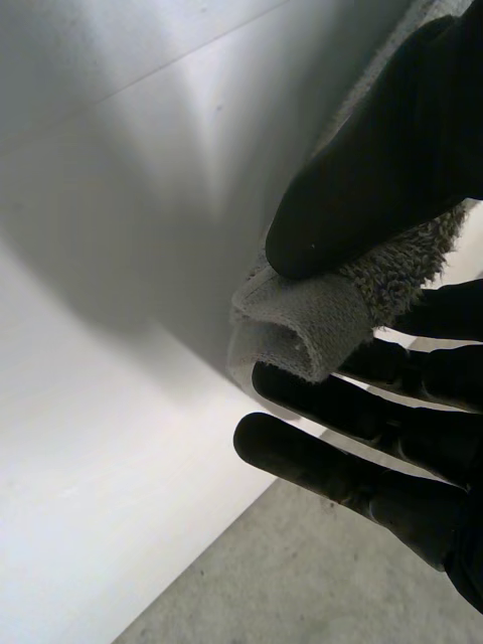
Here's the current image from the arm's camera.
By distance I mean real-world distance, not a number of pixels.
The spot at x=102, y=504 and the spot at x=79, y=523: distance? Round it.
Roughly 1 inch in a straight line.
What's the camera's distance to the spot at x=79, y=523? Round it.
The spot at x=79, y=523 sits about 13 inches away.
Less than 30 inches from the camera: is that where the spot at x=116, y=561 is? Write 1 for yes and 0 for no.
1
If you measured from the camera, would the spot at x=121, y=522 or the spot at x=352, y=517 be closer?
I'd say the spot at x=121, y=522.
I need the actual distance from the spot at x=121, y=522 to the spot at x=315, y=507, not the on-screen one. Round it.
11 inches
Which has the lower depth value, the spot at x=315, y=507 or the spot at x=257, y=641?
The spot at x=257, y=641, by the look of it.
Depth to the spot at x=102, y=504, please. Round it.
Maybe 13 inches.
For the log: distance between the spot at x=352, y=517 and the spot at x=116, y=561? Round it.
I'd say 12 inches.
